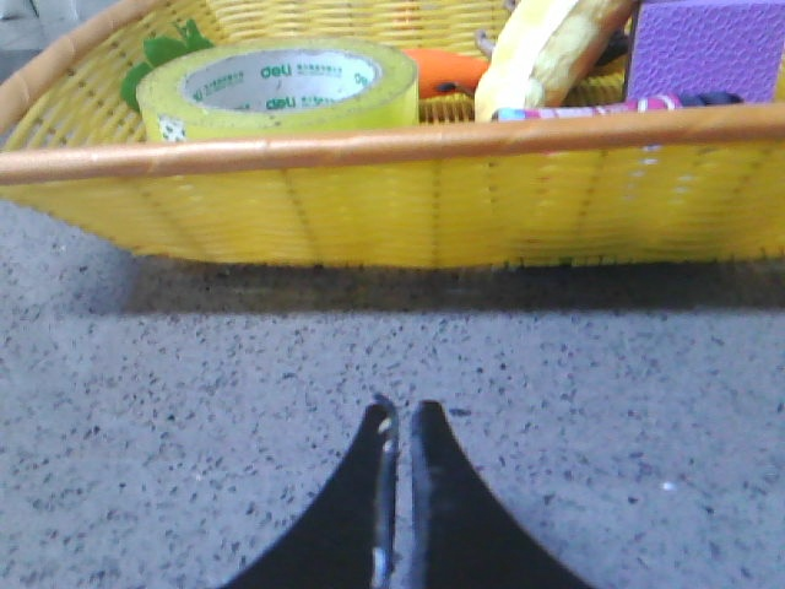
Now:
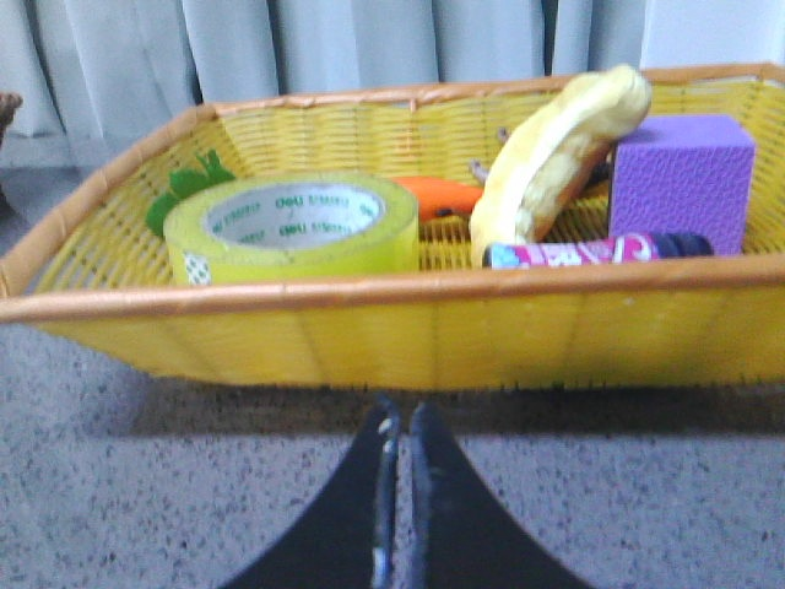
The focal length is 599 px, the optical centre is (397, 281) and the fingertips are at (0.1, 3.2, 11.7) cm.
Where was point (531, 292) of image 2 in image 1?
[546, 148]
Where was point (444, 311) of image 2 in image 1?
[447, 173]
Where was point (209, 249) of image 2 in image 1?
[186, 113]
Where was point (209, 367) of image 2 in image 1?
[193, 243]
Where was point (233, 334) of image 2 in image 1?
[215, 203]
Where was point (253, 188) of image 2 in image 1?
[235, 54]
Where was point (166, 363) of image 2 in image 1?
[146, 238]
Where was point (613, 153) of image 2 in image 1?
[635, 17]
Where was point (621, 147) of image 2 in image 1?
[645, 7]
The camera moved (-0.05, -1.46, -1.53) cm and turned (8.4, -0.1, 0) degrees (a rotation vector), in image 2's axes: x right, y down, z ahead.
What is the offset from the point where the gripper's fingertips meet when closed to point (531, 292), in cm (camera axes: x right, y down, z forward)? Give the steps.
Match in image 1: (546, 148)
Lens distortion: small
With the camera's turn undone = (546, 148) rotated by (-8.4, 0.1, 0) degrees = (544, 238)
Parallax in y = 238 - 292 = -54 px
Pixels from centre = 238 - 281 = -43 px
Depth = (focal length · move down - pixels from centre · move ahead) / parallax = (599 · (-1.46) - (-43) · (-1.53)) / (-54) = (-874.54 - 65.79) / (-54) = -940.33 / (-54) = 17.4 cm
Right of the camera = (x - centre x) · depth / focal length = (531 - 397) · 17.4 / 599 = 3.9 cm
Down from the camera = (y - centre y) · depth / focal length = (292 - 281) · 17.4 / 599 = 0.3 cm
Offset = (right, down, depth) - fingertips = (3.9, 0.3, 17.4) - (0.1, 3.2, 11.7) = (3.8, -2.9, 5.7) cm
Between the fingers? no
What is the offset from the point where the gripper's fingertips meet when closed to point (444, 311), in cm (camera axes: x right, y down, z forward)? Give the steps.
Match in image 1: (447, 173)
Lens distortion: small
With the camera's turn undone = (447, 173) rotated by (-8.4, 0.1, 0) degrees = (447, 262)
Parallax in y = 262 - 311 = -49 px
Pixels from centre = 262 - 281 = -19 px
Depth = (focal length · move down - pixels from centre · move ahead) / parallax = (599 · (-1.46) - (-19) · (-1.53)) / (-49) = (-874.54 - 29.07) / (-49) = -903.61 / (-49) = 18.4 cm
Right of the camera = (x - centre x) · depth / focal length = (444 - 397) · 18.4 / 599 = 1.4 cm
Down from the camera = (y - centre y) · depth / focal length = (311 - 281) · 18.4 / 599 = 0.9 cm
Offset = (right, down, depth) - fingertips = (1.4, 0.9, 18.4) - (0.1, 3.2, 11.7) = (1.3, -2.3, 6.7) cm
Between the fingers? no
